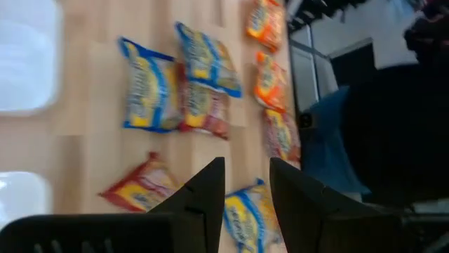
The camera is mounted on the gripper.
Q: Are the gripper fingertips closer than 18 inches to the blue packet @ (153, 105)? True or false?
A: True
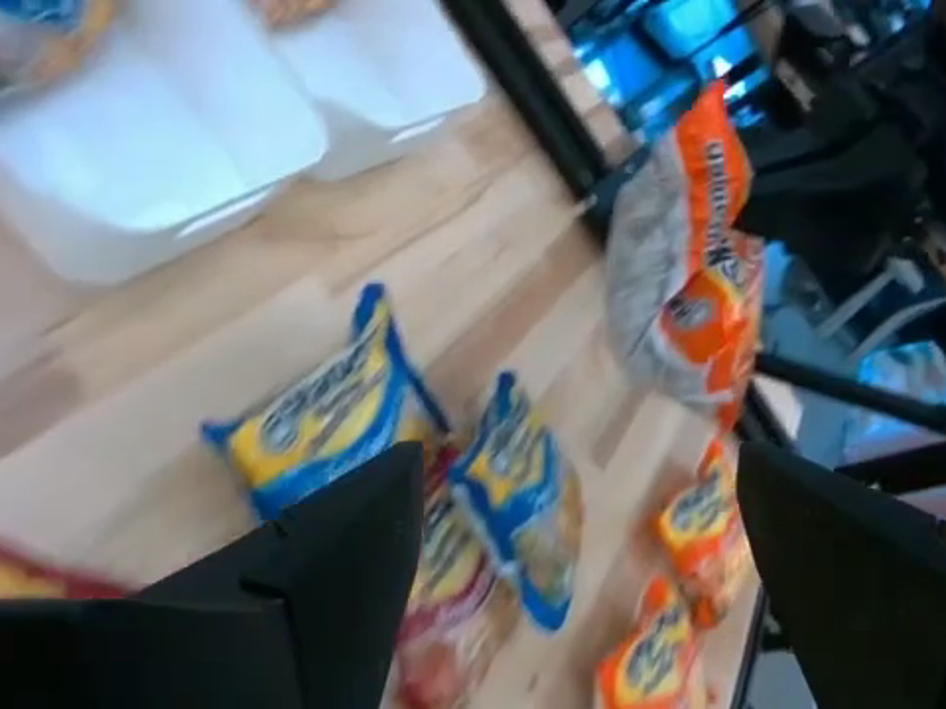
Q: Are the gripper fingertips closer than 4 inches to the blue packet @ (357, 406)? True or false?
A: False
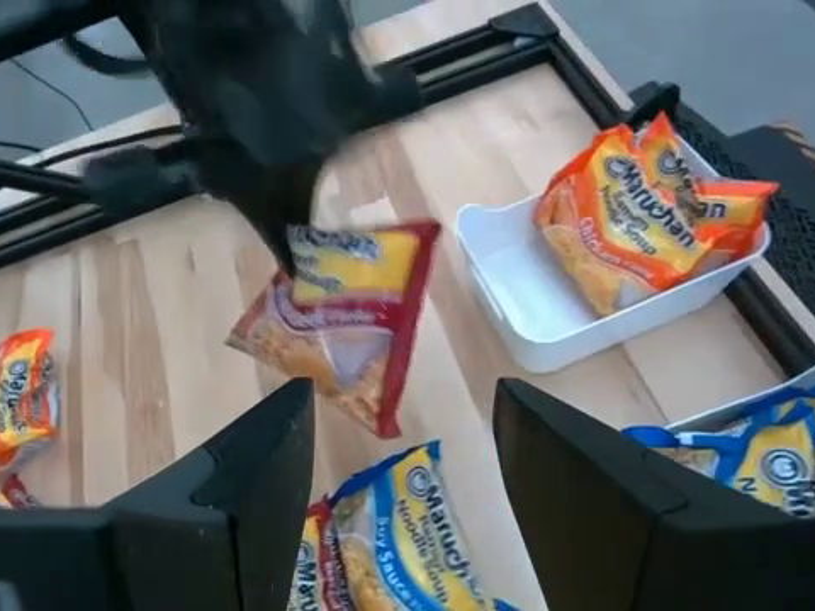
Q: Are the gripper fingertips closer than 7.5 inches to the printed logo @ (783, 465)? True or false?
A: False
